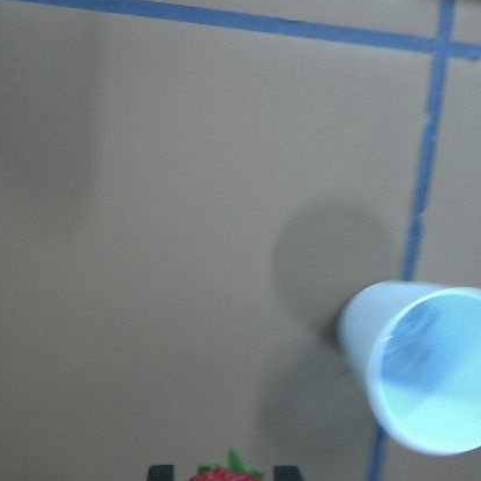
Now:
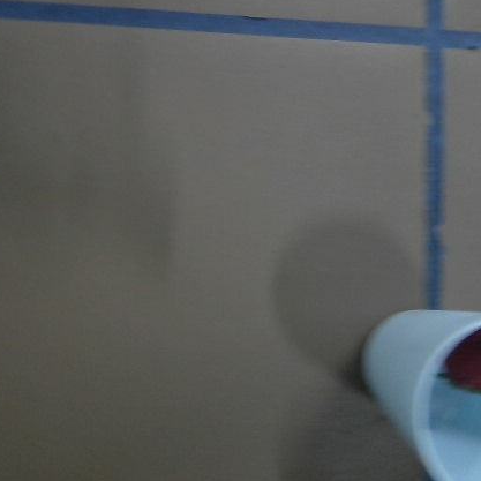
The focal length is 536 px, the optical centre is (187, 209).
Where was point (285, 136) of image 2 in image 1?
[300, 122]
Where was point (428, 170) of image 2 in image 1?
[419, 164]
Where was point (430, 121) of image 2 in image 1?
[427, 122]
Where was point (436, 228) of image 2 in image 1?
[419, 214]
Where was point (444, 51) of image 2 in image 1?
[449, 60]
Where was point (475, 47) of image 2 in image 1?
[477, 58]
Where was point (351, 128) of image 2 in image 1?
[357, 121]
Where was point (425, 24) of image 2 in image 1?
[435, 35]
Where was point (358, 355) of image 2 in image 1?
[335, 317]
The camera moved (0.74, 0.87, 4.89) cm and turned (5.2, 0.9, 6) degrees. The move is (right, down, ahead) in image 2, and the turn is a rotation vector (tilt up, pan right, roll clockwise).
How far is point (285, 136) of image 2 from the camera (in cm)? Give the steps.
Match in image 1: (300, 122)
Lens distortion: small
Corrected for the turn = (300, 122) rotated by (-5.2, -0.9, -6) degrees = (283, 161)
Shift in y = 161 − 136 = 25 px
Pixels from centre = 161 − 209 = -48 px
Depth = (focal length × move down − pixels from centre × move ahead) ÷ shift = (536 × 0.87 − (-48) × 4.89) ÷ 25 = (466.32 − (-234.72)) ÷ 25 = 701.04 ÷ 25 = 28.0 cm
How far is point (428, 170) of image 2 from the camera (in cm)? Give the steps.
Match in image 1: (419, 164)
Lens distortion: small
Corrected for the turn = (419, 164) rotated by (-5.2, -0.9, -6) degrees = (404, 190)
Shift in x = 404 − 428 = -24 px
Pixels from centre = 404 − 187 = 217 px
Depth = (focal length × move right − pixels from centre × move ahead) ÷ shift = (536 × 0.74 − 217 × 4.89) ÷ (-24) = (396.64 − 1061.13) ÷ (-24) = -664.49 ÷ (-24) = 27.7 cm
